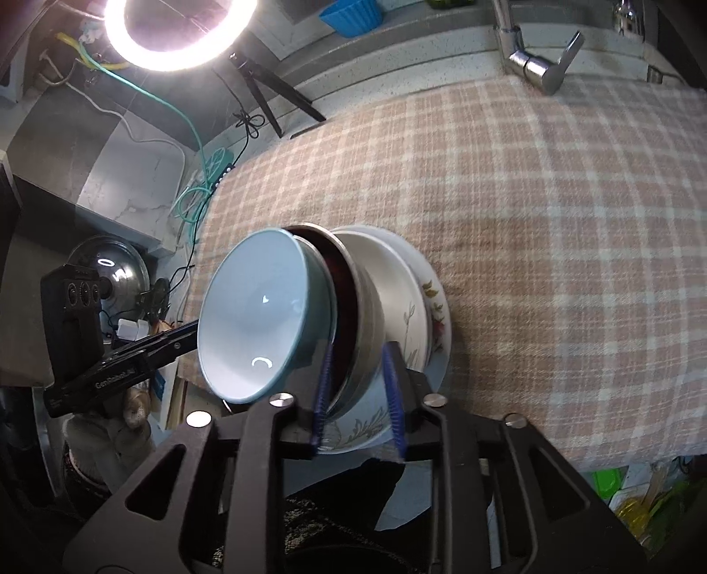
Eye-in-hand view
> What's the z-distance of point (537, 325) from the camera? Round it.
It's 0.17 m away.
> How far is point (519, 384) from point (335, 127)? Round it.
About 0.39 m apart.
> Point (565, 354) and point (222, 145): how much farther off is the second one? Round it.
Something like 0.46 m.
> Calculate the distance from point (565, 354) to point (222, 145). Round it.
Somewhere around 0.81 m.
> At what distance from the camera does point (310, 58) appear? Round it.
Depth: 0.39 m.
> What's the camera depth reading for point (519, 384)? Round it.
It's about 0.17 m away.
